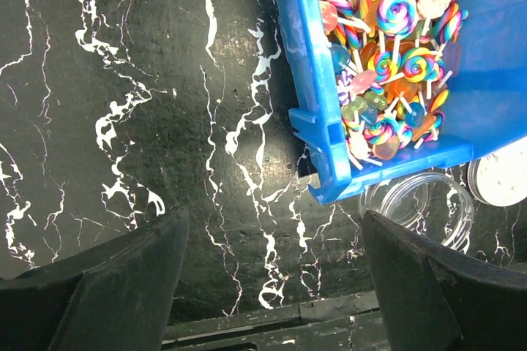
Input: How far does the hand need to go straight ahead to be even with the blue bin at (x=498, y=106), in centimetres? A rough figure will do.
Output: 11 centimetres
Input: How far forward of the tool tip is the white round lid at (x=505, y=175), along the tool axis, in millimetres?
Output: 133 millimetres
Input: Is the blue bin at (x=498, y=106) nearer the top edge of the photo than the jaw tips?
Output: yes
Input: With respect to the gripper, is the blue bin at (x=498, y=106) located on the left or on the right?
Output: right
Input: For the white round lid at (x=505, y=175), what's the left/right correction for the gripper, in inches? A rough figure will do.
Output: right 10 inches
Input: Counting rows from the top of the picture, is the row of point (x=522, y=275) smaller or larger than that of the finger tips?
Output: larger
